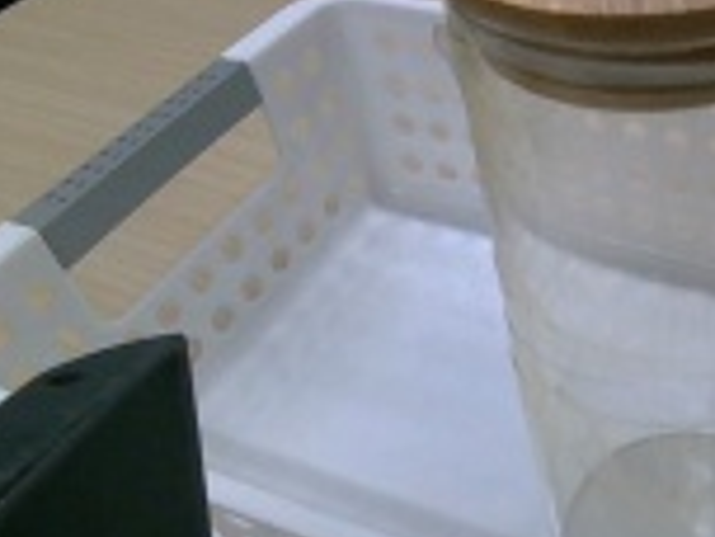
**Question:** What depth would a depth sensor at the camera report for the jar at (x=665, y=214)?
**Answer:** 138 millimetres

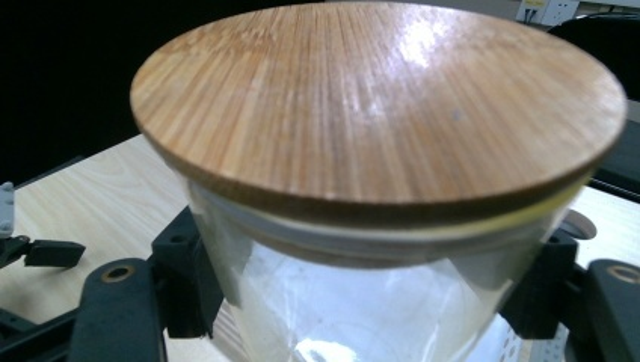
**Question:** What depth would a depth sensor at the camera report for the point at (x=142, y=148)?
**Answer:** 475 millimetres

